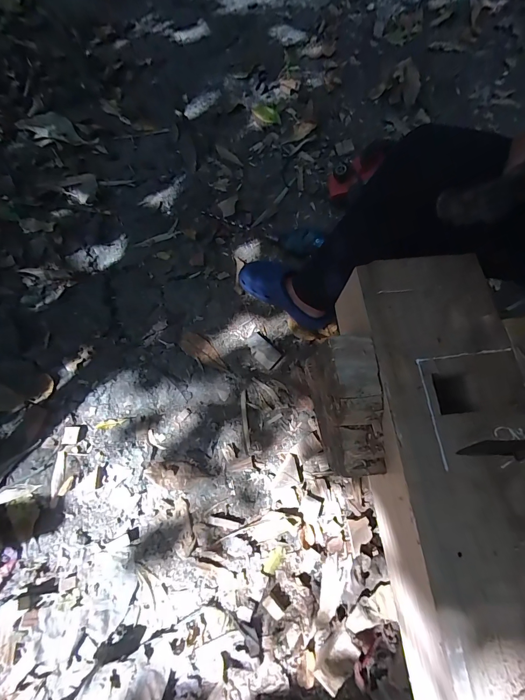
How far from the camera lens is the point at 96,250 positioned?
930 mm

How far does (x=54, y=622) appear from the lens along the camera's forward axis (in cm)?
62.1

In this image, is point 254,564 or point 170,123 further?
point 170,123

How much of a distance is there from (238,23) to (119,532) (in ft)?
5.379

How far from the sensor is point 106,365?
0.816 m

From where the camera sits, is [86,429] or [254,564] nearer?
[254,564]

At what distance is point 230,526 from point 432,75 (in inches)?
56.74

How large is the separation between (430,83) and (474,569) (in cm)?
133.2

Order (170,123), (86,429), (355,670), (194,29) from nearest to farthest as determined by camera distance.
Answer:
(355,670) < (86,429) < (170,123) < (194,29)

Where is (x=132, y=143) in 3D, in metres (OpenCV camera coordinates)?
(-0.415, -0.657, 1.057)

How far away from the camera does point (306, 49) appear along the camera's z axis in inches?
45.48

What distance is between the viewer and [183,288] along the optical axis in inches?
34.88

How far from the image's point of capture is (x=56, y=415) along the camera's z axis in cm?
77.1

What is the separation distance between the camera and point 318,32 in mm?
1158

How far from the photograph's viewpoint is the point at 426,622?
351 millimetres

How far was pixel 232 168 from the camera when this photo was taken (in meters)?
1.003

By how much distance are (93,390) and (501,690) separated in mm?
822

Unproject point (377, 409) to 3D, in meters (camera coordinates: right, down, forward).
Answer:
(0.139, 0.072, 0.401)

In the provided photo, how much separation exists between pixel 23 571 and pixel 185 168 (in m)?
1.085

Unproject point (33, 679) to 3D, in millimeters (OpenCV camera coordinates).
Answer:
(-415, 598, 602)

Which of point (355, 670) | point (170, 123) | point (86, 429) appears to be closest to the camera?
point (355, 670)

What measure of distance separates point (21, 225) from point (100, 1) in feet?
3.659

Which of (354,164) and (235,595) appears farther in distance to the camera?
(354,164)
